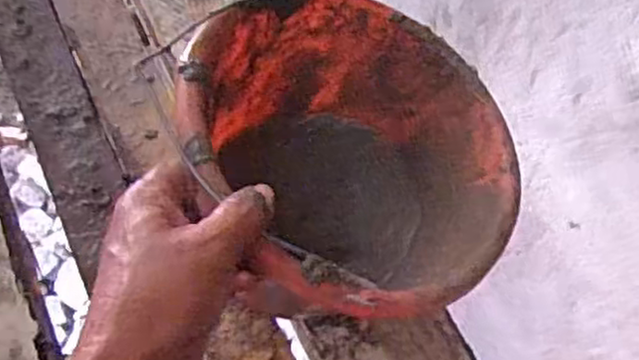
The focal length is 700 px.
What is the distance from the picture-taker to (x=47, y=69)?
2.342 feet

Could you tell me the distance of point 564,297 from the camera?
123.7cm

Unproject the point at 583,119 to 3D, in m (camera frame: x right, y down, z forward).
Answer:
(0.381, -0.087, 1.000)

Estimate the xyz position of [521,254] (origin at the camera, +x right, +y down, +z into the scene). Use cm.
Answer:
(37.7, 13.8, 130.7)

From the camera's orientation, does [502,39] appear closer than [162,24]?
No

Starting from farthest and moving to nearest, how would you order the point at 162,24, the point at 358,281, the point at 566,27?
the point at 566,27
the point at 162,24
the point at 358,281

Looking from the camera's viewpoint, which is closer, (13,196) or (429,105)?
(429,105)

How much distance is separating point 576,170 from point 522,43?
21.6cm

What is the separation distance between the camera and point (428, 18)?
1297 mm

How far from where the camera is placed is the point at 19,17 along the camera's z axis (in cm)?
73.5

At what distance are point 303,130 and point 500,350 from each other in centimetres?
115.2

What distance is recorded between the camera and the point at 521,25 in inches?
42.41

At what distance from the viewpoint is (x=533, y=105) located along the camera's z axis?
112.3 centimetres

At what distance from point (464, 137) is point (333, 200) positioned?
0.12 m

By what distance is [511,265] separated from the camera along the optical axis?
133.6 cm

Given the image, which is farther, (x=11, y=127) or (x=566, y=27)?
(x=566, y=27)

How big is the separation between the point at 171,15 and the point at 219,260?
44.4 centimetres

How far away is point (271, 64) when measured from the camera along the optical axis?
1.766 ft

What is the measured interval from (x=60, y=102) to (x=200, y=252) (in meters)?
0.42

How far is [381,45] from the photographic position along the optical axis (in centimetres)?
54.5

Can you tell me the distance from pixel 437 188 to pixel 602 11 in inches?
19.28

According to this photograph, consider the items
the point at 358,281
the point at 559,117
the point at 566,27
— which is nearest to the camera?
the point at 358,281

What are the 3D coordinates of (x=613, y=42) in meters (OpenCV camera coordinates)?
(0.375, -0.176, 0.881)
